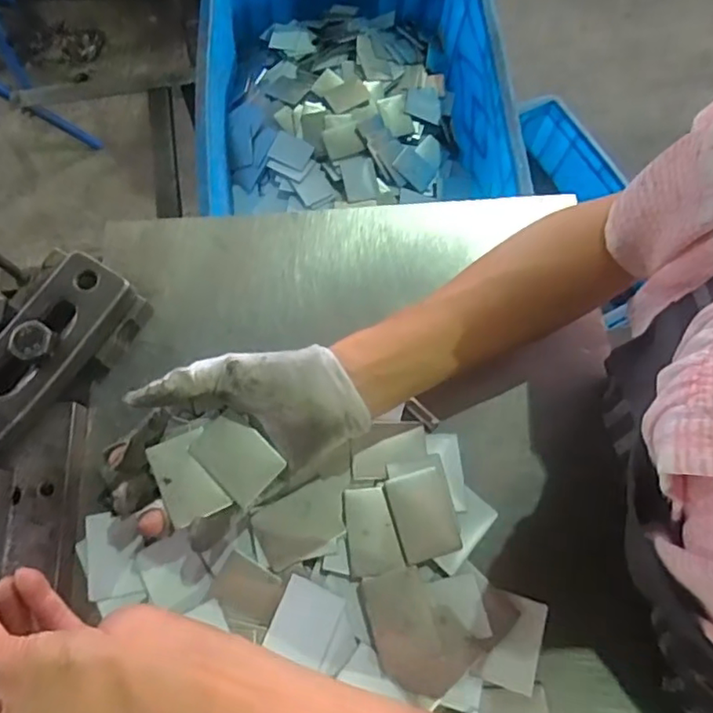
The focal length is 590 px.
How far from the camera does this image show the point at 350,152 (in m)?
0.672

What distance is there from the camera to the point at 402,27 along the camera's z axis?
2.477ft

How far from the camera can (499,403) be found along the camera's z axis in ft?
1.294

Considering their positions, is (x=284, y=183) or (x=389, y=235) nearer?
(x=389, y=235)

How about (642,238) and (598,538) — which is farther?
(598,538)

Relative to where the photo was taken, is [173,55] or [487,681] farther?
[173,55]

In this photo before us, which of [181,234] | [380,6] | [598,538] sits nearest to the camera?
[181,234]

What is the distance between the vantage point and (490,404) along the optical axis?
39.4cm

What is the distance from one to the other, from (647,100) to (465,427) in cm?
135.5

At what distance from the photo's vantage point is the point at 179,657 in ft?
0.811

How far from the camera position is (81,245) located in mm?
1286

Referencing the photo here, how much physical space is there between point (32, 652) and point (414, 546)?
203 mm

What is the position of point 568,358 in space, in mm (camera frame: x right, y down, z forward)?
(143, 0, 413)

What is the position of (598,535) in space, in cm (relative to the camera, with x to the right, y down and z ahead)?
(17.8, 13.1, 46.3)

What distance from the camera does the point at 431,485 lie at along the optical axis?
37.2cm

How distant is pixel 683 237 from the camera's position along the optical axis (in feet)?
0.954

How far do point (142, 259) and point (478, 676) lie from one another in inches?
13.28

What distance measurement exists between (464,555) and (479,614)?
3.1 cm

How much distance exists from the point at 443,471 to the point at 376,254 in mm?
159

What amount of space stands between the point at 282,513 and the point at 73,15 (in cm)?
164.0

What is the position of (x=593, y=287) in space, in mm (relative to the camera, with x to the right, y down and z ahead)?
(135, -40, 347)

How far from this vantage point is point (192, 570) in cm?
35.4

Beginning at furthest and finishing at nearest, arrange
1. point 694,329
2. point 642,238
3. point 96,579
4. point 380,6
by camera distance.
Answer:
point 380,6 → point 96,579 → point 642,238 → point 694,329
